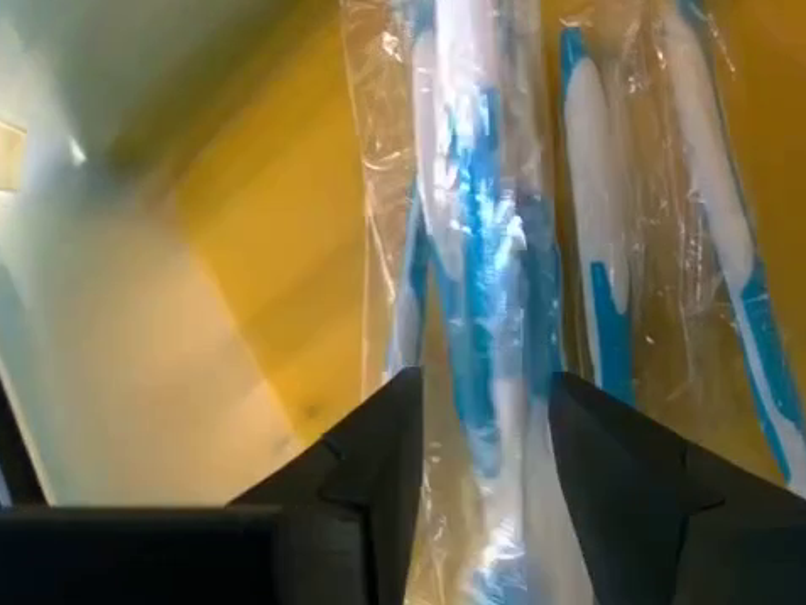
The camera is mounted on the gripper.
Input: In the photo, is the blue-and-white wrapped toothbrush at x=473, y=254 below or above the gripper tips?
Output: above
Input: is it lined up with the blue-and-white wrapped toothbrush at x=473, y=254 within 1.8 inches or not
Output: yes
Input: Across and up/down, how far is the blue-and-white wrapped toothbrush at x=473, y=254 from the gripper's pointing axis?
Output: left: 0.1 inches; up: 1.0 inches
